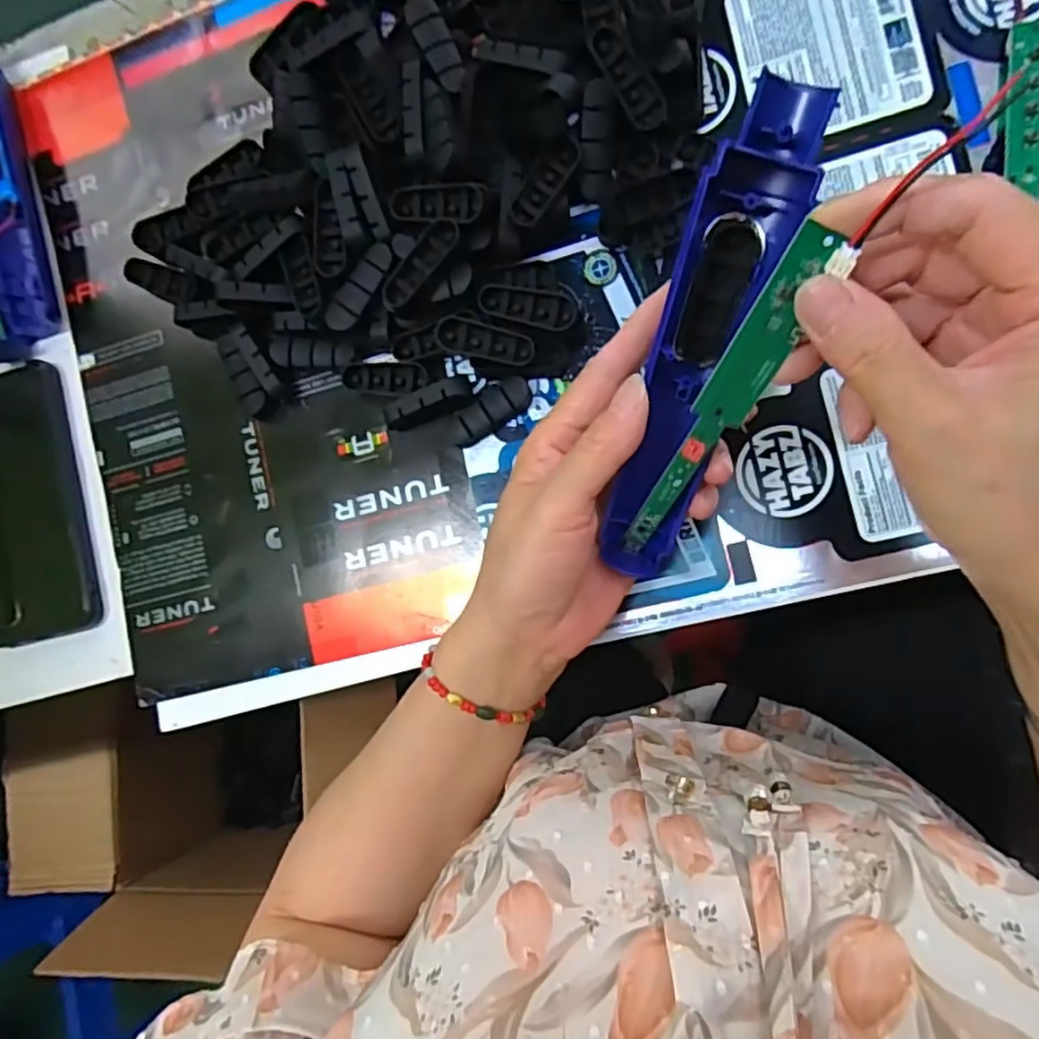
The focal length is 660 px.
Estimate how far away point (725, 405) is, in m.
0.236
